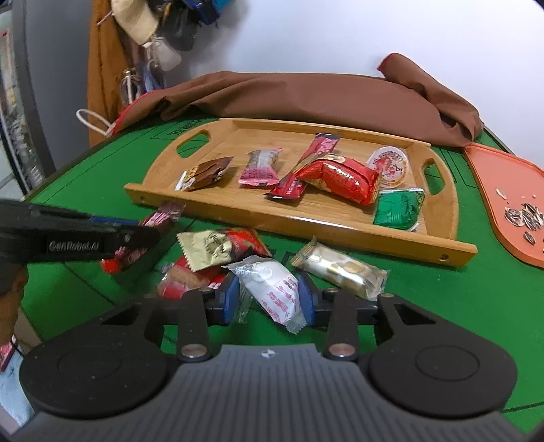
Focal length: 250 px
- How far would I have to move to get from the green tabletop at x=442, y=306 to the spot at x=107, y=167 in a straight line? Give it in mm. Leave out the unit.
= 522
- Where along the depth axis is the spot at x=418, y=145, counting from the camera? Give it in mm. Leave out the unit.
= 332
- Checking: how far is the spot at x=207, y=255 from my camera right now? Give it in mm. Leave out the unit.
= 170
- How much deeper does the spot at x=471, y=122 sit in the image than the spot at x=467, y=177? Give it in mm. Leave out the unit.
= 71
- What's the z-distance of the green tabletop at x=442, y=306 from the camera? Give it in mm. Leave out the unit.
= 158
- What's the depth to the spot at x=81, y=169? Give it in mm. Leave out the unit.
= 407
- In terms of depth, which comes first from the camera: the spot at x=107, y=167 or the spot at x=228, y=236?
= spot at x=228, y=236
